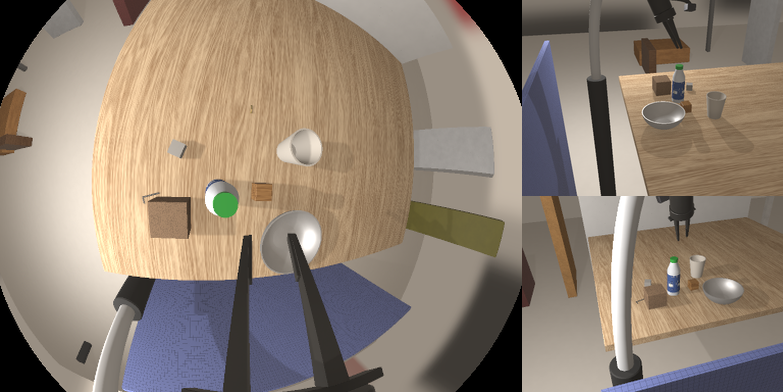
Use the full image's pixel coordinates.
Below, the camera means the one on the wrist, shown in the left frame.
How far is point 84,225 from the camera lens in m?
0.848

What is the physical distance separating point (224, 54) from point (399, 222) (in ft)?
2.895

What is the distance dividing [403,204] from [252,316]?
80.6cm

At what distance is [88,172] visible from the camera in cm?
82.7

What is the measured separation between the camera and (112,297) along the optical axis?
0.967m

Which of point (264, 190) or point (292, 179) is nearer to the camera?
point (264, 190)

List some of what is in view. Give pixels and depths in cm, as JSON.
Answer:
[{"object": "cup", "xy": [301, 148], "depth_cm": 36.1}, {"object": "box", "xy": [169, 217], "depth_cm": 26.2}, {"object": "cube", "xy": [262, 192], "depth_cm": 33.6}, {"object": "bowl", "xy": [279, 242], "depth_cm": 39.8}, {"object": "bottle", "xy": [222, 200], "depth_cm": 19.5}]

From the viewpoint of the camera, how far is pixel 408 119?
549mm

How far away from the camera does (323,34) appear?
1.192 ft

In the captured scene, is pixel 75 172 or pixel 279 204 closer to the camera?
pixel 279 204

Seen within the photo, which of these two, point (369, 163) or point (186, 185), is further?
point (369, 163)

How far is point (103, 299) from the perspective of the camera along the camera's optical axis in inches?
36.63

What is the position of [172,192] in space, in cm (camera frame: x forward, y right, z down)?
(31.4, -17.7, -0.7)

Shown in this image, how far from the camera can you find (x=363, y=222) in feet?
1.625

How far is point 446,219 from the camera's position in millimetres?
662

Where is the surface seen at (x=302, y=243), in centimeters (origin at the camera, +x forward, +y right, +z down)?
(41.0, 10.3, 11.9)

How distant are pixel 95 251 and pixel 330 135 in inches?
69.13

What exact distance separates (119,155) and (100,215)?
14.2 centimetres
